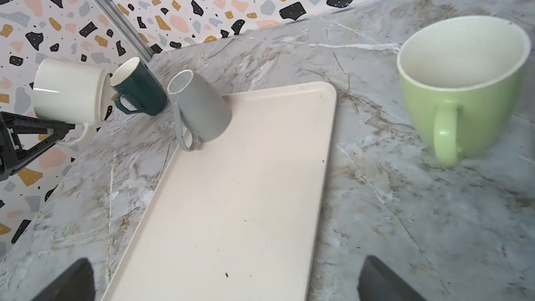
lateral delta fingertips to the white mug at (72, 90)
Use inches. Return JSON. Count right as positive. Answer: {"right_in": -8.3}
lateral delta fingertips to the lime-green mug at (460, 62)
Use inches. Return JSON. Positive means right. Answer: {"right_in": 8.4}
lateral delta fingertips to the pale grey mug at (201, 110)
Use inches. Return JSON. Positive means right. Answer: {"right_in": -1.7}
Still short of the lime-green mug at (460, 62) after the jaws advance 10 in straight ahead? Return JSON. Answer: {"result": false}
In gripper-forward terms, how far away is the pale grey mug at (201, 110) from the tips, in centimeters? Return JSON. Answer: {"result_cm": 33.0}
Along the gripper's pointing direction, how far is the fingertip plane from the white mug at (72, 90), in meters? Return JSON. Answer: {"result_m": 0.279}
